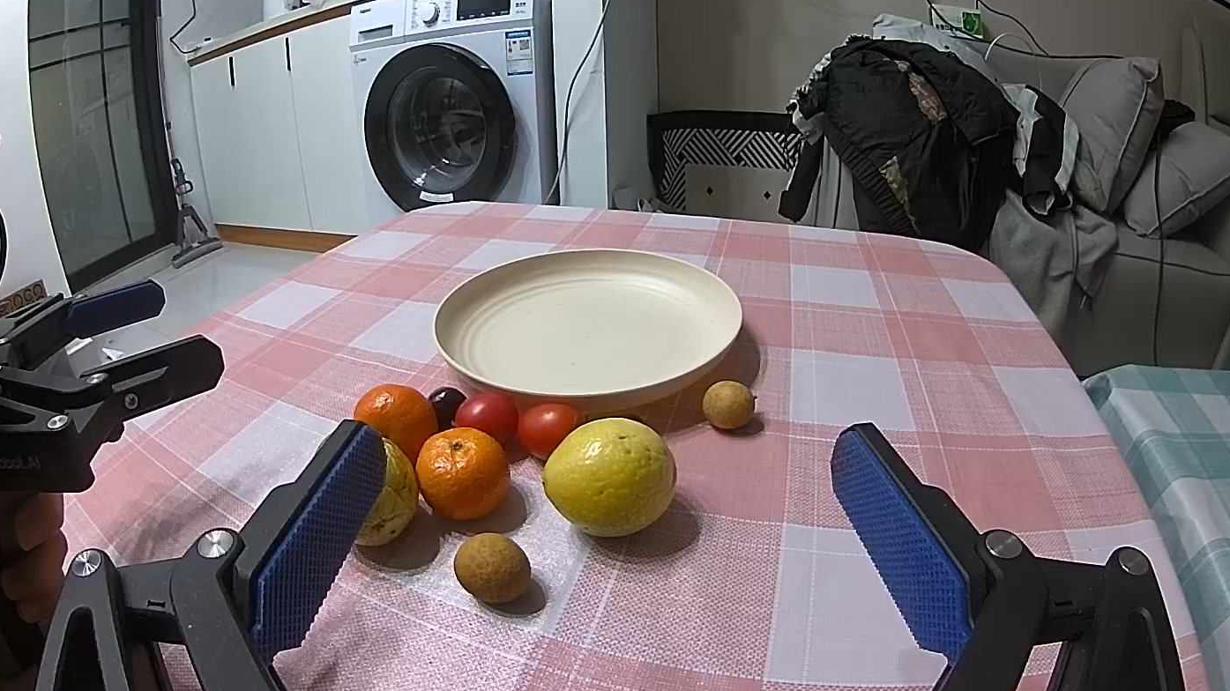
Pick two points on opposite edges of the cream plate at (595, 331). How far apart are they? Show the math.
Physical span ~ 19.1 cm
Edges: (434, 330), (738, 330)
Span in the image = 738 - 434 = 304 px
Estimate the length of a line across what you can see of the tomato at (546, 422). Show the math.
Physical span ~ 2.8 cm
Edges: (524, 447), (565, 403)
Span in the image = sqrt((565 - 524)**2 + (447 - 403)**2) = 60 px
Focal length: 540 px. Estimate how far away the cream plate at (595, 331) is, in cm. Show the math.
Distance from the camera = focal length * physical span / span in the image = 540 * 19.1 / 304 = 33.9 cm
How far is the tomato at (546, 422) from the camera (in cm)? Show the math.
Distance from the camera = focal length * physical span / span in the image = 540 * 2.8 / 60 = 25.2 cm
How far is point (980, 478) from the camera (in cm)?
21.0
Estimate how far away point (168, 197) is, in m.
1.741
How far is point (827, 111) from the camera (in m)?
0.910
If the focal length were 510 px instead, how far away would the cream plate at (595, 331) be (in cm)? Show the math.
Distance from the camera = focal length * physical span / span in the image = 510 * 19.1 / 304 = 32.0 cm
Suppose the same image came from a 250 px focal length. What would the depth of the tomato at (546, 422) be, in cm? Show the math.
Distance from the camera = focal length * physical span / span in the image = 250 * 2.8 / 60 = 11.7 cm
